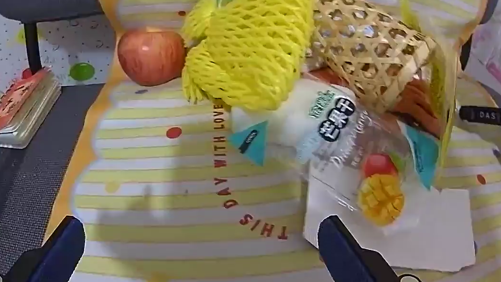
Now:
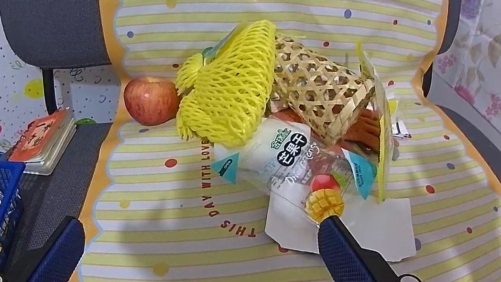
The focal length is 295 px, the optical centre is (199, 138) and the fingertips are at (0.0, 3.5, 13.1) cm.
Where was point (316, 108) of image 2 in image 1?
[366, 68]
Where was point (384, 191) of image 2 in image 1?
[441, 179]
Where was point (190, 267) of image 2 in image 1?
[197, 279]
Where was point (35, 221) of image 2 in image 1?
[3, 208]
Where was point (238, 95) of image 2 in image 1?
[268, 39]
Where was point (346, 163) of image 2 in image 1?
[403, 141]
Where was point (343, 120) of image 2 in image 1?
[402, 85]
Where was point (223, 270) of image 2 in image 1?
out of view
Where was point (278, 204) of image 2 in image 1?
[321, 194]
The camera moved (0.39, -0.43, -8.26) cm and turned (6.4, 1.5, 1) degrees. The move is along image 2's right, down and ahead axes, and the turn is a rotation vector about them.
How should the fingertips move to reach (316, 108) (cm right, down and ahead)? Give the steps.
Match in image 1: (366, 68)
Lens distortion: too large to triangulate
Depth ≈ 30.2 cm
Right of the camera ≈ 12.8 cm
Down from the camera ≈ -3.2 cm
Offset = (right, down, depth) − fingertips = (12.8, -3.2, 30.2) − (0.0, 3.5, 13.1) = (12.8, -6.7, 17.1) cm
Would closing now pinch that exact spot? no
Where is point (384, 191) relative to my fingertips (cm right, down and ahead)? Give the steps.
Match in image 1: (441, 179)
Lens distortion: too large to triangulate
Depth ≈ 27.2 cm
Right of the camera ≈ 20.2 cm
Down from the camera ≈ 5.8 cm
Offset = (right, down, depth) − fingertips = (20.2, 5.8, 27.2) − (0.0, 3.5, 13.1) = (20.2, 2.3, 14.1) cm
Would closing now pinch that exact spot? no
